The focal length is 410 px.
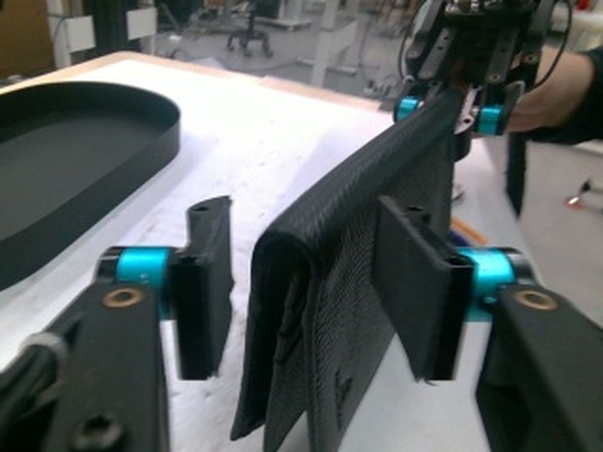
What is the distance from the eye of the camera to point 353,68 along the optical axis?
10.901ft

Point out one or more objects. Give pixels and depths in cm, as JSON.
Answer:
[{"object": "wallet", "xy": [358, 217], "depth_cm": 10.9}]

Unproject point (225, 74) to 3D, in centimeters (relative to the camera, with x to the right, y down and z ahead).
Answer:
(-12.0, -23.7, 63.1)

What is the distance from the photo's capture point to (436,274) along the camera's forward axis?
0.078 meters

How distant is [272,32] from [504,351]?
462.2cm

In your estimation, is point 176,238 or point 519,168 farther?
point 519,168

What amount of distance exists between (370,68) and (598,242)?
7.339ft

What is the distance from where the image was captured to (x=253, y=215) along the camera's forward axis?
0.976ft

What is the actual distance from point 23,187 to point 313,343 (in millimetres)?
278

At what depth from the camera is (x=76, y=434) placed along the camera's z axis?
45 mm

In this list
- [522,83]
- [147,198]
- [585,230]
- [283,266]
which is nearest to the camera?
[283,266]

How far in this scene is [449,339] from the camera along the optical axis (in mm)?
79

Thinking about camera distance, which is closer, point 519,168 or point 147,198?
point 147,198

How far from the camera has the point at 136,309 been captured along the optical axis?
6.5 cm

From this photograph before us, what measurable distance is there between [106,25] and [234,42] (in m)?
2.632

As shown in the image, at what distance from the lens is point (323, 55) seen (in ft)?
8.550

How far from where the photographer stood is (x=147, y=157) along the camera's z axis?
0.303 meters

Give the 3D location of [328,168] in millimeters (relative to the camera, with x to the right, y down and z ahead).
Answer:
(24, -53, 383)
